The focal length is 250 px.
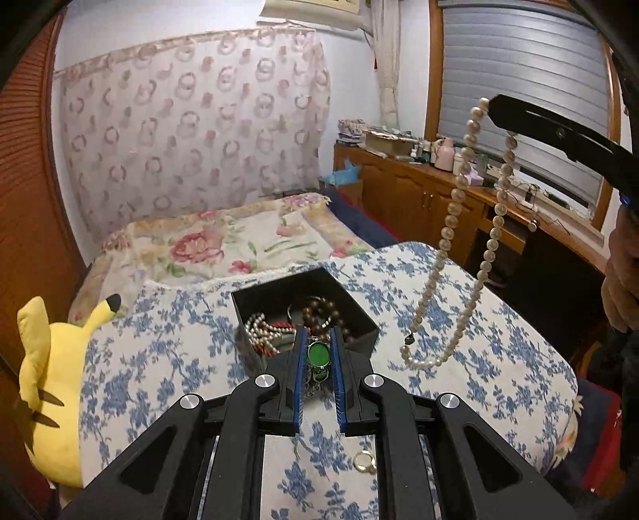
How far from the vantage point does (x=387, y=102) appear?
5.615ft

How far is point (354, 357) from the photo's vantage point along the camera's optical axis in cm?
9.5

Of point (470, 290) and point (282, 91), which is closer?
point (470, 290)

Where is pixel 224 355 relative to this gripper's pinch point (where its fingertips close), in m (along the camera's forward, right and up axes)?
(0.143, -0.116, -0.067)

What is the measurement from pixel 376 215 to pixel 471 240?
0.854 m

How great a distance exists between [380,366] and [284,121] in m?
2.063

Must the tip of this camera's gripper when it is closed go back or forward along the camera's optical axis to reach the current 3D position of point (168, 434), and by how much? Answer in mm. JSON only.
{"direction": "back", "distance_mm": 81}

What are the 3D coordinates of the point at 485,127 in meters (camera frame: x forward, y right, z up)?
(1.234, 1.189, 1.035)

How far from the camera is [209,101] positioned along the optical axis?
1402mm

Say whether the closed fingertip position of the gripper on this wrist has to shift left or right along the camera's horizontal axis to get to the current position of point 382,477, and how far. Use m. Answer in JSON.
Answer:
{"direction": "right", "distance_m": 0.017}

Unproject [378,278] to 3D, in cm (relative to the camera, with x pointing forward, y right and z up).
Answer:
(41.1, 10.1, -1.0)

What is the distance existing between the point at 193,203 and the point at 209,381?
1937 mm

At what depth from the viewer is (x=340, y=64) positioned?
1.641 meters

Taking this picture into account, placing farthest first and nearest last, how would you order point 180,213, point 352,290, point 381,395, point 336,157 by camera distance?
point 336,157, point 180,213, point 352,290, point 381,395

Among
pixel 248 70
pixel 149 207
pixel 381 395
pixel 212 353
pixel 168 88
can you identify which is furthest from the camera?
pixel 149 207

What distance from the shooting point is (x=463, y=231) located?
4.104 feet

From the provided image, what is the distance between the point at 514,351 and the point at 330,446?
0.302 metres

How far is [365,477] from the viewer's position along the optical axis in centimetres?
16.6

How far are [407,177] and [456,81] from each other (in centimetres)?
98.6

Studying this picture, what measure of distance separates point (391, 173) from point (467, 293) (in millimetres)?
1477

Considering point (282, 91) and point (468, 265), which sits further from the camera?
point (282, 91)

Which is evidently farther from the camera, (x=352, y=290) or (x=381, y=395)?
(x=352, y=290)

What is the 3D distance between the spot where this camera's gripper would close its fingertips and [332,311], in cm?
18.4

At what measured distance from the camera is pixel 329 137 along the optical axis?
6.759 feet

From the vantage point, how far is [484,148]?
51.62 inches

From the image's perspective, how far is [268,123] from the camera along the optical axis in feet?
5.668

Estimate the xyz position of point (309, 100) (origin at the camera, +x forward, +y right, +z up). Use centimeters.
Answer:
(172.9, -8.2, 146.9)
